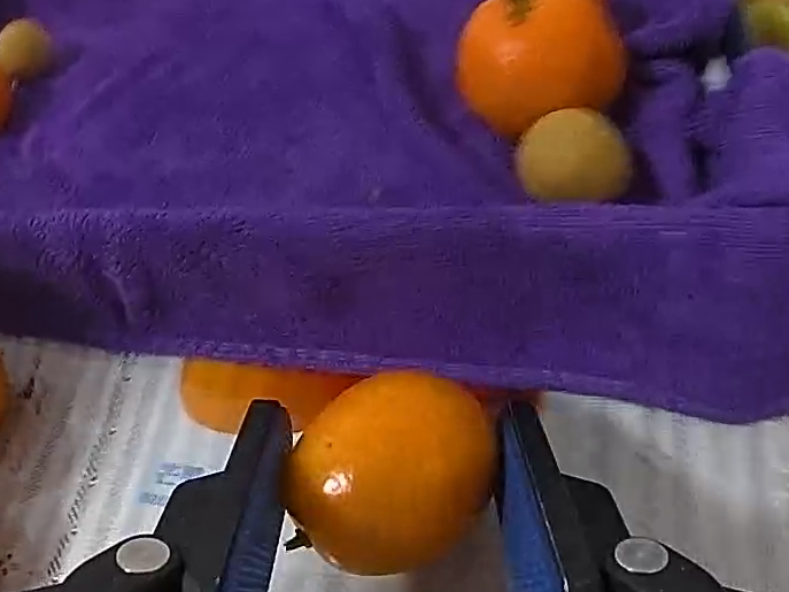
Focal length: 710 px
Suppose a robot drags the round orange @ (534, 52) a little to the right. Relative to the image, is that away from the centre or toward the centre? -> away from the centre
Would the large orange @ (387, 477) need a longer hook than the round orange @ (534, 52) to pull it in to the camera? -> no
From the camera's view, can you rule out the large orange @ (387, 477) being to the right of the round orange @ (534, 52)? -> yes
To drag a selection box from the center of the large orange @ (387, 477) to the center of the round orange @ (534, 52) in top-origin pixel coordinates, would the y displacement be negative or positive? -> negative
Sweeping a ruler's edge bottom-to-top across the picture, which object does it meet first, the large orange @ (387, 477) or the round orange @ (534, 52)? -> the large orange
